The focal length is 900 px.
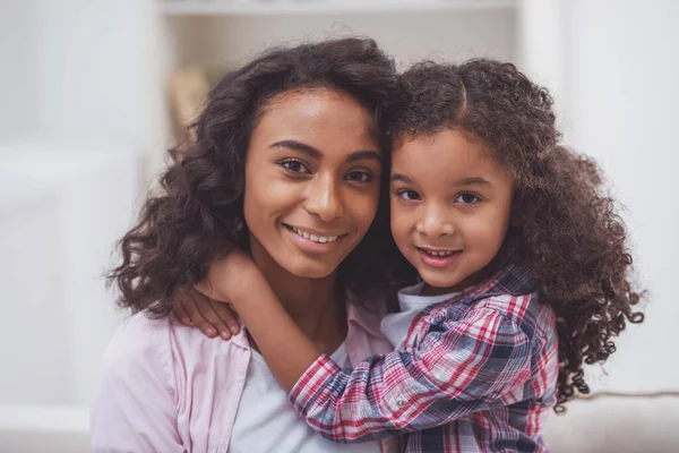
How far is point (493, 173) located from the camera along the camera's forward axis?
1155mm

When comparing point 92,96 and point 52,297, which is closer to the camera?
point 52,297

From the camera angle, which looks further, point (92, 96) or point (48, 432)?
point (92, 96)

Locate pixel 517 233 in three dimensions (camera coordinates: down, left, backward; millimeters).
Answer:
(10, -247, -1244)

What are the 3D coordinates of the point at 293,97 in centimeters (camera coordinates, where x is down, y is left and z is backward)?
(-17, 6, -118)

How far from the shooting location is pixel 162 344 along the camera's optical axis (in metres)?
1.22

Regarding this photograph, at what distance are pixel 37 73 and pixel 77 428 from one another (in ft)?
6.20

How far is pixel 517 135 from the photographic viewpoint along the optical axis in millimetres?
1154

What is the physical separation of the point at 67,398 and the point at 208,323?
1.47 meters

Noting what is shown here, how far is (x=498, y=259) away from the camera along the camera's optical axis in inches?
49.4

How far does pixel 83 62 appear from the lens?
3.04 metres

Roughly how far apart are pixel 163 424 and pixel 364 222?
382mm

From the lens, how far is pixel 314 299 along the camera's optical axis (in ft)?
4.45

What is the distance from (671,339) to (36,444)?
1.92m

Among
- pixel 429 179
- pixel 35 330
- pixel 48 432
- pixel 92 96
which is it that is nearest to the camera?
pixel 429 179

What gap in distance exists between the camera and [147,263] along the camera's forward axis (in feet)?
4.14

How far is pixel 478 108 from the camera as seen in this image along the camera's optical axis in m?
1.15

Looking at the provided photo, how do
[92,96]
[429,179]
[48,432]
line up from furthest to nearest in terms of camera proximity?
[92,96]
[48,432]
[429,179]

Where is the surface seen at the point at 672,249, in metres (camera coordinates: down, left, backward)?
(0.07, -1.01, -2.72)

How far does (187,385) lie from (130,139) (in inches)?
79.4

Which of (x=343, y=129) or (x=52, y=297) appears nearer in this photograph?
(x=343, y=129)

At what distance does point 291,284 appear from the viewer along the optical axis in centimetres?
133

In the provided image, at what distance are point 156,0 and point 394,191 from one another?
2142 mm
